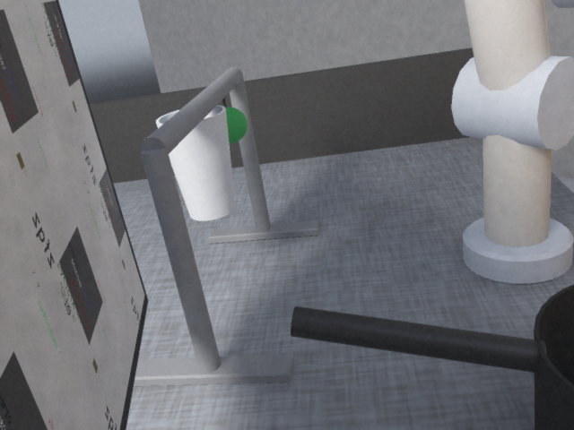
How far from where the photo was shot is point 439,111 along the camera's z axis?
1.055m

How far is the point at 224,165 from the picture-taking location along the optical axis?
0.607 m

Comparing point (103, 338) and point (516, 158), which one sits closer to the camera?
point (103, 338)

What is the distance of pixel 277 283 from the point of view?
69.2 cm

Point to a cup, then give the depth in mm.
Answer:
[204,167], 593 mm

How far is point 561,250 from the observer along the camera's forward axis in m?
0.599

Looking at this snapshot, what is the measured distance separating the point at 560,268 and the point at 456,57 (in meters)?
0.530

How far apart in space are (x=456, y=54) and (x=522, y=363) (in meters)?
0.754

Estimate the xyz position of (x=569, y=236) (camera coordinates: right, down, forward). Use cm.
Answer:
(30.7, 2.4, 61.8)

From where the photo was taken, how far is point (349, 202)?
88.0cm

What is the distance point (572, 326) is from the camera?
446mm

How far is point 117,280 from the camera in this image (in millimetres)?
406

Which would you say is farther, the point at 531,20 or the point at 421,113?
the point at 421,113

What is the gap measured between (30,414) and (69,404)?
4.5 cm

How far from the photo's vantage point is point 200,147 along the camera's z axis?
582 millimetres

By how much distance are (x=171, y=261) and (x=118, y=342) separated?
122mm

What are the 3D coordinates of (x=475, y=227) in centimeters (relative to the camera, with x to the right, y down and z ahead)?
(22.3, 1.4, 67.1)

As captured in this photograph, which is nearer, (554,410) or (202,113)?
(554,410)
